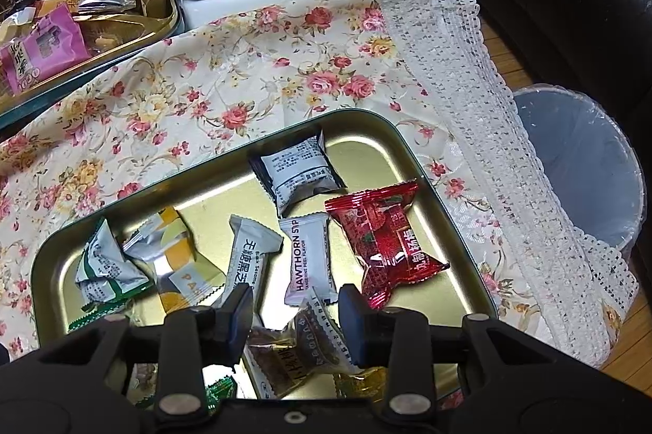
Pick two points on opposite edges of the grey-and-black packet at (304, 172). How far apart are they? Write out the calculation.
Real size ≈ 5.0 cm
Endpoints: (265, 190), (329, 161)
Size in pixels = sqrt((329 - 265)^2 + (190 - 161)^2) = 70 px
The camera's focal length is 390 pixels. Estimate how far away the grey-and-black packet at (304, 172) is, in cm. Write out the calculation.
Distance = focal length * real size / size in pixels = 390 * 5.0 / 70 = 27.9 cm
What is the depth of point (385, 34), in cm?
33.9
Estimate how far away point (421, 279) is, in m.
0.228
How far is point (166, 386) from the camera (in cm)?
6.0
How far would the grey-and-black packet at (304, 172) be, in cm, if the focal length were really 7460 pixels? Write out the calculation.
Distance = focal length * real size / size in pixels = 7460 * 5.0 / 70 = 532.9 cm
